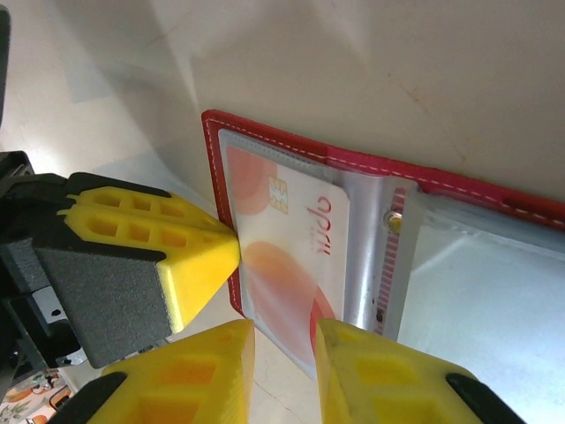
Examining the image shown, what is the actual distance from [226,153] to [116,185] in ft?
0.181

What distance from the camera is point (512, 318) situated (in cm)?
7.1

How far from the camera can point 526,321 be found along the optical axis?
2.73 inches

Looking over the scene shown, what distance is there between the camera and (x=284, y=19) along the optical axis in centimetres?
9.2

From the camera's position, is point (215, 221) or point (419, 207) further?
point (215, 221)

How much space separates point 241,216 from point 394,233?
6.2cm

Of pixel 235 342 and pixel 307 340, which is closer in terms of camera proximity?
pixel 235 342

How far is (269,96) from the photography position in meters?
0.106

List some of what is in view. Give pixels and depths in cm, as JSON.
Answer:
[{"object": "whitish credit card", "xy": [291, 248], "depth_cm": 11.8}]

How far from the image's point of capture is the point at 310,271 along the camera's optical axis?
0.116 m

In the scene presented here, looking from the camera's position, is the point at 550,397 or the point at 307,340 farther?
the point at 307,340

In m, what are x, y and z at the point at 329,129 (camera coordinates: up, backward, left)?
(0.023, -0.096, -0.014)

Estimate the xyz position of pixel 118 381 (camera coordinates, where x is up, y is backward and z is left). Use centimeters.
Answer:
(-3.0, -6.1, 2.9)

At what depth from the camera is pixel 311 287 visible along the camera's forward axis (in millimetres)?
119

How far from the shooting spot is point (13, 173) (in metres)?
0.146

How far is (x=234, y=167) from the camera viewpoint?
122 mm

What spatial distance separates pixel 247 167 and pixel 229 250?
0.038m

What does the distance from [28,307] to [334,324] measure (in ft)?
0.334
